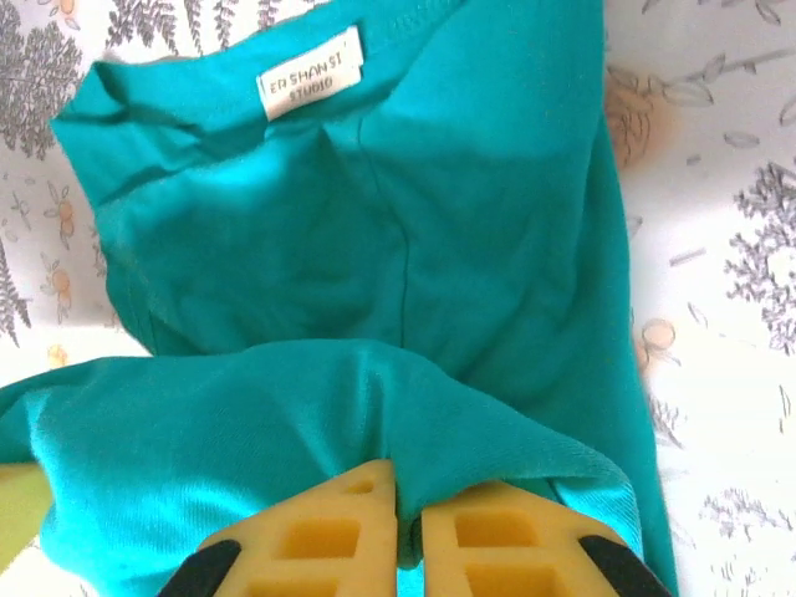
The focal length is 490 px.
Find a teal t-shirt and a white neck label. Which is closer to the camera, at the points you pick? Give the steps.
Teal t-shirt: pixel (429, 214), depth: about 14.3 cm
White neck label: pixel (325, 71), depth: about 16.5 cm
Comparison: 14.3 < 16.5
Closer: teal t-shirt
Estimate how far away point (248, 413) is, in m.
0.12
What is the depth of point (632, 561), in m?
0.06
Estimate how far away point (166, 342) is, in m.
0.20
